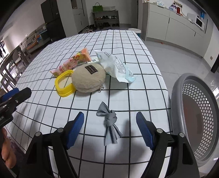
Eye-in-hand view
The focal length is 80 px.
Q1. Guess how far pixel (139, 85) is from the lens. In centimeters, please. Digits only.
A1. 18

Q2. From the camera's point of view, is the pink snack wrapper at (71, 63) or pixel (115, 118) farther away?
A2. pink snack wrapper at (71, 63)

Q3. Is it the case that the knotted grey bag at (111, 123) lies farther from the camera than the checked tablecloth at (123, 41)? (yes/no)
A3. no

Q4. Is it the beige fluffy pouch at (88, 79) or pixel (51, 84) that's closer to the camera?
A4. beige fluffy pouch at (88, 79)

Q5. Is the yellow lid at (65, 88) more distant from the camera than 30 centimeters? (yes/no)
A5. no

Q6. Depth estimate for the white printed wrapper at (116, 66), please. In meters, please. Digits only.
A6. 0.15

